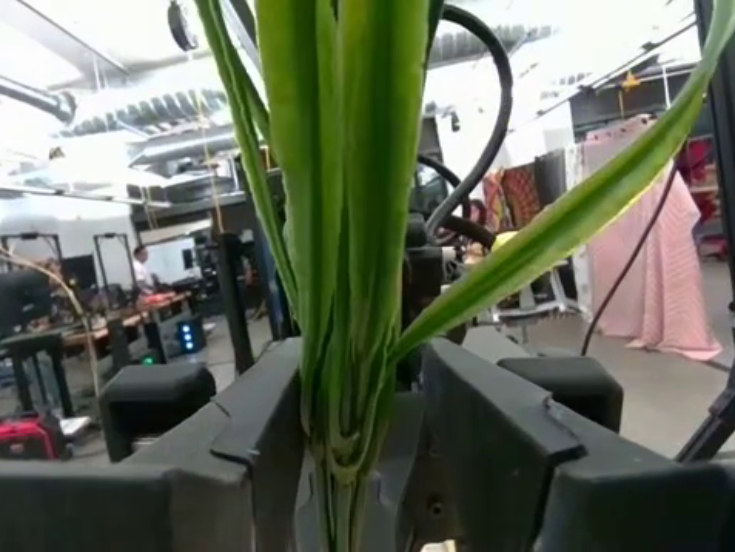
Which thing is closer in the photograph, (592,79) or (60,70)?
(60,70)

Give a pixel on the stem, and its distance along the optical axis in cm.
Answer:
(349, 353), 9.2 cm

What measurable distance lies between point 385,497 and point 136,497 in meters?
0.125

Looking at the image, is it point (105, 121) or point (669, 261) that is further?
point (105, 121)

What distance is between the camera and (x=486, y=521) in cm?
8.0

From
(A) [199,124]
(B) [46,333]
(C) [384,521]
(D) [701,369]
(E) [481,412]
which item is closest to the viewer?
(E) [481,412]

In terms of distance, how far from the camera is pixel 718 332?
4103 mm

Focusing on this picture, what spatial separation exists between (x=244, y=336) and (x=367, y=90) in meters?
1.254

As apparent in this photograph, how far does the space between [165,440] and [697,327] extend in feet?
14.468

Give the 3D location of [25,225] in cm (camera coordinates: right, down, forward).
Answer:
(-372.2, -54.6, 509.7)

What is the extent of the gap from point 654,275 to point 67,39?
4.855 m

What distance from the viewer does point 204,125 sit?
507.2cm

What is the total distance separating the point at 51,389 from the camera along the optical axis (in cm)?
425.7

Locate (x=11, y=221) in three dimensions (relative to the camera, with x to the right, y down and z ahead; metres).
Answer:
(-3.852, -0.593, 5.052)

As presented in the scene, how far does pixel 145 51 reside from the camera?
4.231 meters

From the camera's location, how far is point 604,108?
507.1 cm

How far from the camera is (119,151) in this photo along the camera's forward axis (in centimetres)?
520.2

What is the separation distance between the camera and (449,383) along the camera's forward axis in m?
0.093
